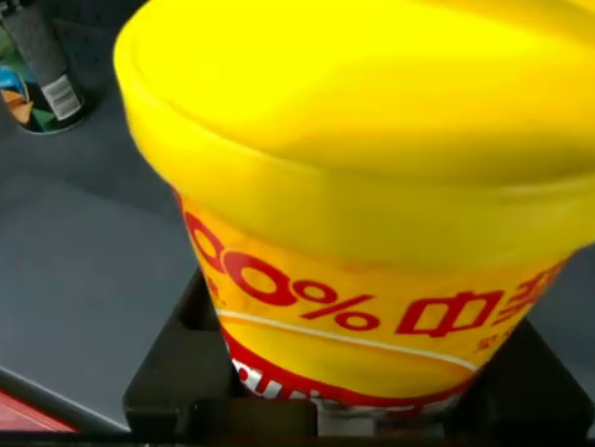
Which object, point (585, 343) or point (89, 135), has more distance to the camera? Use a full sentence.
In this photo, of point (585, 343) and point (89, 135), the more distant one is point (89, 135).
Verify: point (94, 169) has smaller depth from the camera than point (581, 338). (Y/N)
N
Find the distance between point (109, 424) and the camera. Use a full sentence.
From the look of it, point (109, 424) is 22.7cm from the camera.
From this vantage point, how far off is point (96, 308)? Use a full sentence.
In camera coordinates, point (96, 308) has a depth of 27.2cm.
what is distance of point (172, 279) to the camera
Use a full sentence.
The distance between the lens and point (172, 279) is 28.8cm.
